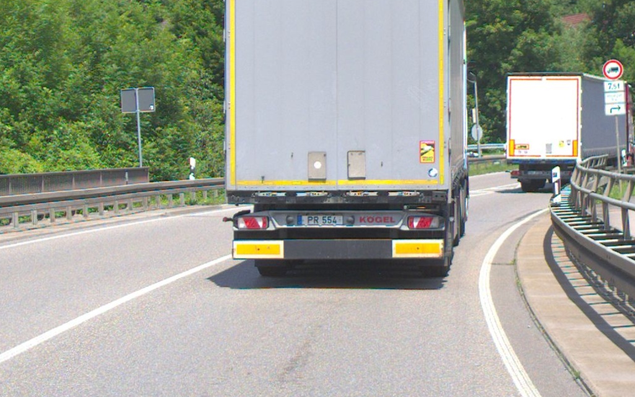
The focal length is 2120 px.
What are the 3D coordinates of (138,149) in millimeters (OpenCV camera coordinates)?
(-4907, -1325, 58152)

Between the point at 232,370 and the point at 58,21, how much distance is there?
41.7 m

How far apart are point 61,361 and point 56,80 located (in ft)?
132

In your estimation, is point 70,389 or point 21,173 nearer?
point 70,389

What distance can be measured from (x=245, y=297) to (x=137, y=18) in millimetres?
39616

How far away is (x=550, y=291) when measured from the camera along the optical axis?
2275 centimetres

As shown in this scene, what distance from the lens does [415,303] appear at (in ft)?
71.1

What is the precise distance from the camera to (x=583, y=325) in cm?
1819

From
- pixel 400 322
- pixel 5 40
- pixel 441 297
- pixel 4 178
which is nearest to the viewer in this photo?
pixel 400 322

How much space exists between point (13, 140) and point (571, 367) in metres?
36.7

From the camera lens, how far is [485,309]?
67.6ft

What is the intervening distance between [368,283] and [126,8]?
3722 cm

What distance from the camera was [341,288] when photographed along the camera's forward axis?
23.9m

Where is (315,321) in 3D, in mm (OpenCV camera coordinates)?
(-16, 1118, 19457)

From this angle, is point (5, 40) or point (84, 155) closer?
point (84, 155)

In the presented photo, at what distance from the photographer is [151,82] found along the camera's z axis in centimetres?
5948

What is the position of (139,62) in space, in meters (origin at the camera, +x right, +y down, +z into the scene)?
(-5.04, -3.82, 60.02)

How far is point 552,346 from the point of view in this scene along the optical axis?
56.2ft

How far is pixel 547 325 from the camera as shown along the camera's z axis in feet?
62.8

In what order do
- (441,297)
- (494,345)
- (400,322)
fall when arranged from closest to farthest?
1. (494,345)
2. (400,322)
3. (441,297)

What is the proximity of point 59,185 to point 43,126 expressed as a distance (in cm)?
991

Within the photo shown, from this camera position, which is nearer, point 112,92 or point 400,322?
point 400,322

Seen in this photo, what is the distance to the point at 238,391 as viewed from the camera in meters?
13.9
